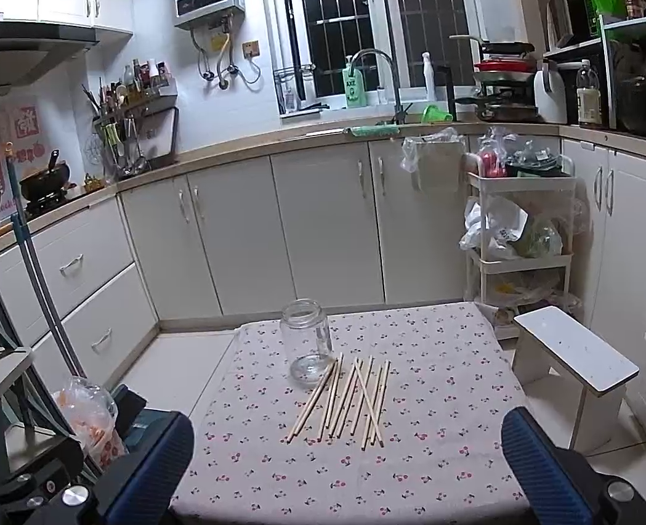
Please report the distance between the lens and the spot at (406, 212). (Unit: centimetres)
Close to 139.8 centimetres.
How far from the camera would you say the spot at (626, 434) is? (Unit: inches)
Its depth is about 28.6 inches.
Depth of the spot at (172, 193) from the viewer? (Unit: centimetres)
151.5 centimetres or so.
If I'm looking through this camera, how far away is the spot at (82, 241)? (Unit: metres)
Roughly 1.325 metres from the viewpoint.
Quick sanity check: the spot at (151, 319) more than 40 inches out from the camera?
yep
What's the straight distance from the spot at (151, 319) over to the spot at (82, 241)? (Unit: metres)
Somewhere around 0.579 metres.
